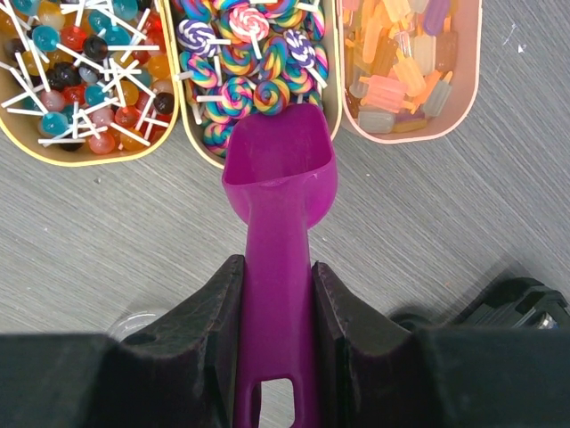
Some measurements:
1. which one is more distant pixel [289, 55] or pixel [420, 290]
pixel [420, 290]
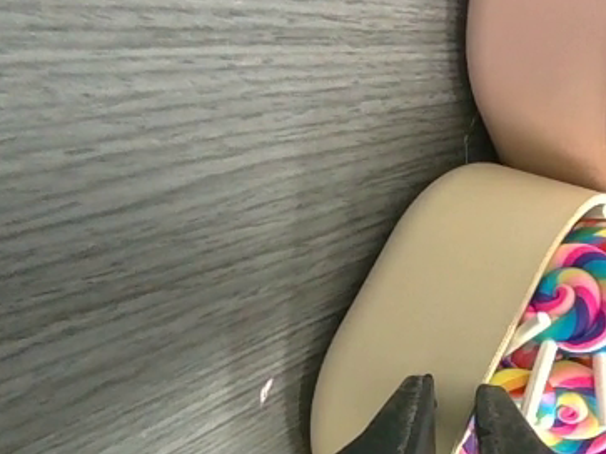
2. which one is more distant pixel [439, 37] or pixel [409, 426]
pixel [439, 37]
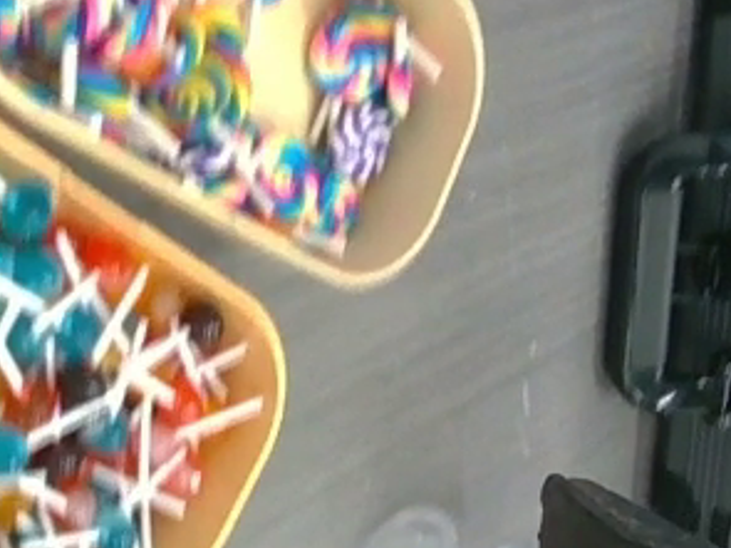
3. which one is more distant pixel [479, 504] or pixel [236, 479]
pixel [479, 504]
